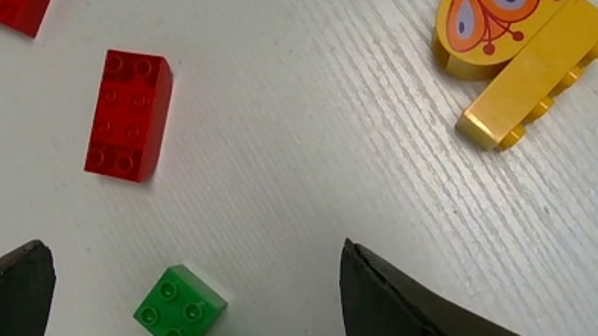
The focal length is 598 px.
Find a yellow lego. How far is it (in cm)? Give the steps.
Position in the image: (537, 75)
Opposite edges: (516, 57), (556, 93)
Apparent size = √((556 − 516)² + (93 − 57)²) = 54 px
Real size ≈ 2.1 cm
Depth = focal length × real size ÷ apparent size = 598 × 2.1 ÷ 54 = 23.3 cm
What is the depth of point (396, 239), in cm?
27.7
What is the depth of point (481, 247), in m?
0.27
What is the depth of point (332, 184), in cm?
28.6
